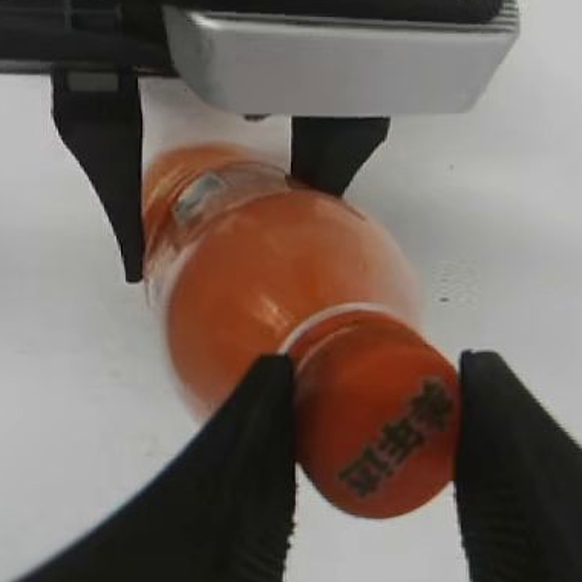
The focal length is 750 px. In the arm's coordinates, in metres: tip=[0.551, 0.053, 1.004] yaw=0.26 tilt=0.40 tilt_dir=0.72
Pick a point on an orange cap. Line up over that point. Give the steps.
Orange cap: pixel (385, 431)
Going straight down, the gripper lands at: (378, 413)
Error right in the image ≈ -0.001 m
Error up in the image ≈ 0.000 m
Image right, in the arm's axes = (cos(yaw), sin(yaw)) = (cos(0.26), sin(0.26)) = (0.966, 0.257)
Image up, in the arm's axes = (-sin(yaw), cos(yaw)) = (-0.257, 0.966)
Move = error right × image right + error up × image up = -0.001 × (0.966, 0.257) + 0.000 × (-0.257, 0.966) = (-0.001, 0.000) m
Target = tip + move = (0.551, 0.053) + (-0.001, 0.000) = (0.550, 0.053) m
Length of the move = √((-0.001)² + 0.000²) = 0.001 m
Lined up to begin with (within 0.02 m)? 0.001 < 0.02, so yes
